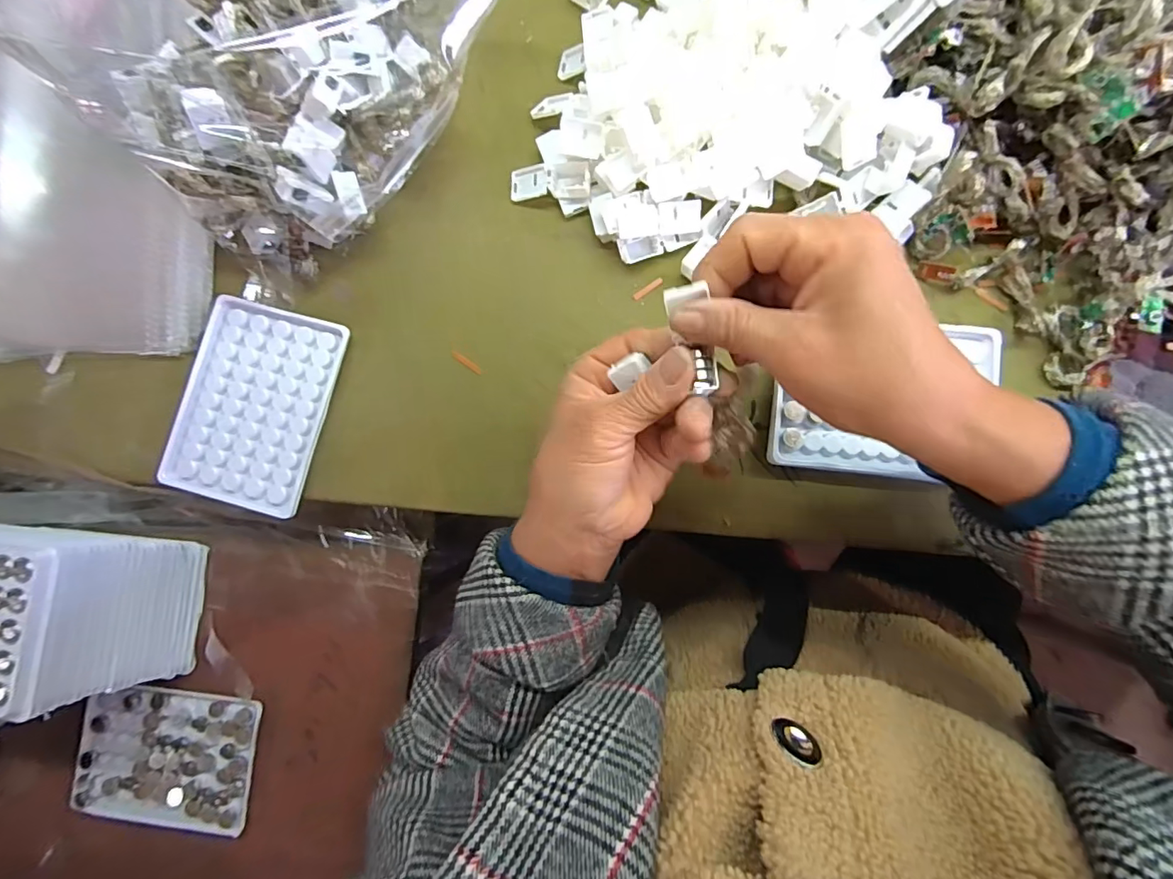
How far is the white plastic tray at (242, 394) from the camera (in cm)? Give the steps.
Endpoints: (283, 309), (224, 502)
True size ≈ 13.3 cm
Size in the image = √((283 - 224)² + (502 - 309)²) = 202 px
Focal length ≈ 520 px
Depth = focal length · true size / size in the image = 520 · 13.3 / 202 = 34.2 cm
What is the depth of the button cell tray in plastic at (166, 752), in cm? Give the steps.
Endpoints: (79, 745), (253, 770)
True size ≈ 12.6 cm
Size in the image = √((253 - 79)² + (770 - 745)²) = 176 px
Depth = focal length · true size / size in the image = 520 · 12.6 / 176 = 37.2 cm
